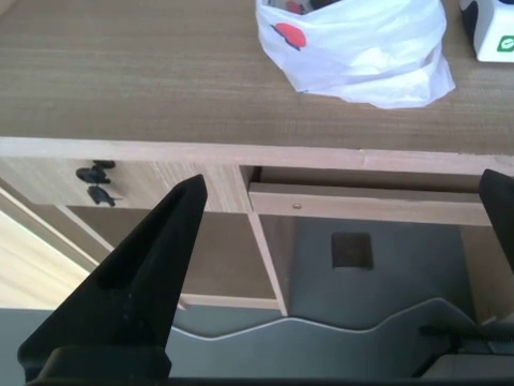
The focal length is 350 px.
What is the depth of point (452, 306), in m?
0.819
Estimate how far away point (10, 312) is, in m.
0.871
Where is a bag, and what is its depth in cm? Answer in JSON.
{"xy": [354, 49], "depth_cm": 25.2}
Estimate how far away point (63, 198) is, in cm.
40.8
